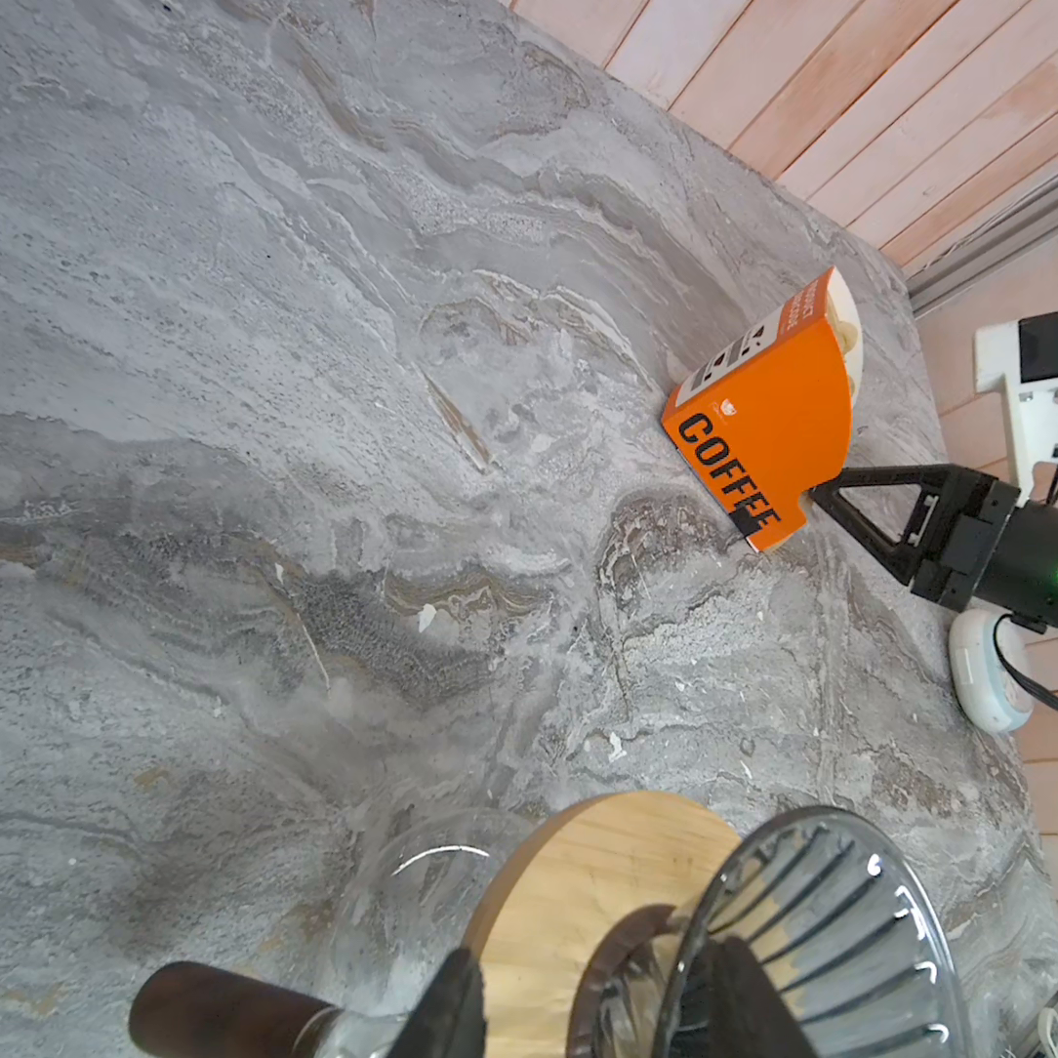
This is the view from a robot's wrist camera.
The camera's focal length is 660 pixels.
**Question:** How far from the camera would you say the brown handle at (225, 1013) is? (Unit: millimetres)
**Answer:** About 166 mm.

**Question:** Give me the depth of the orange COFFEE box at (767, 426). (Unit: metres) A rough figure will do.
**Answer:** About 0.39 m.

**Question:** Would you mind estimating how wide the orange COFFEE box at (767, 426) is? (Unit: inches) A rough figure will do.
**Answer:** About 4 in.

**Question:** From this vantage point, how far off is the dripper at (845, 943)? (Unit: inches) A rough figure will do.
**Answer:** About 7 in.

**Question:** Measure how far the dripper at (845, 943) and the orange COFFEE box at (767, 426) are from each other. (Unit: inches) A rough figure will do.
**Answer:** About 11 in.

